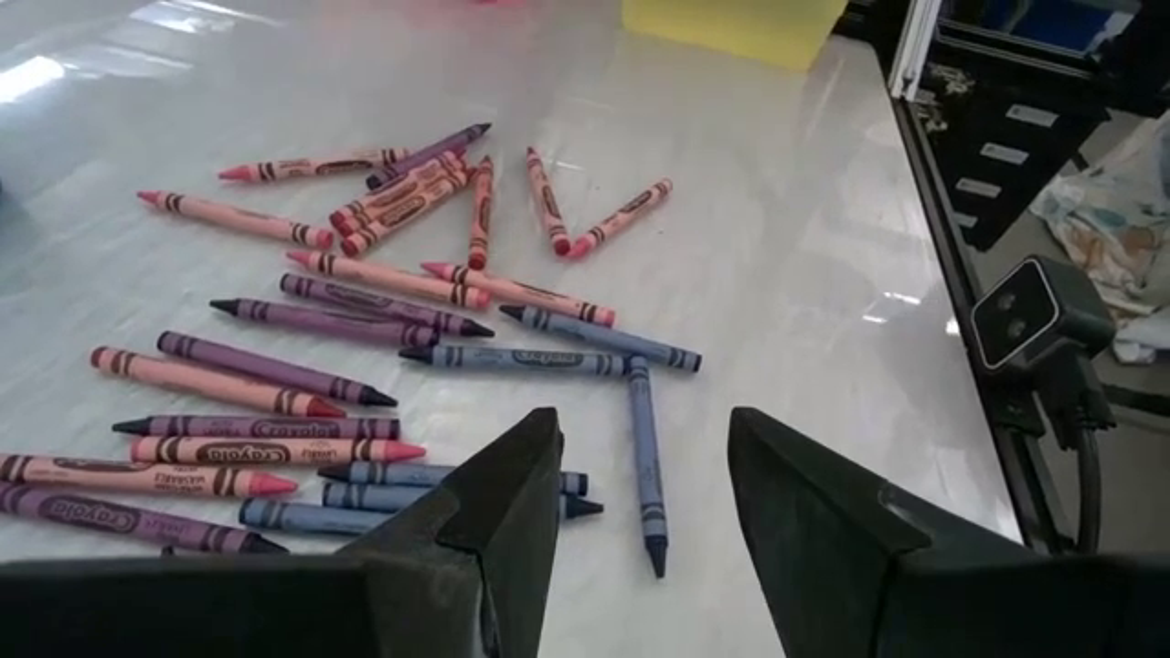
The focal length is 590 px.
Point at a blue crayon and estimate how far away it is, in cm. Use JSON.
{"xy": [554, 322], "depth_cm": 25.9}
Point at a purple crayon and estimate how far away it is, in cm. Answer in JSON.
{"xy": [185, 346], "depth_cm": 22.0}
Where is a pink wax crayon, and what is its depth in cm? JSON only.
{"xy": [253, 222], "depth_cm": 27.2}
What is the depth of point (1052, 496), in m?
0.24
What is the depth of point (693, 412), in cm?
24.7
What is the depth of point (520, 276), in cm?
28.5
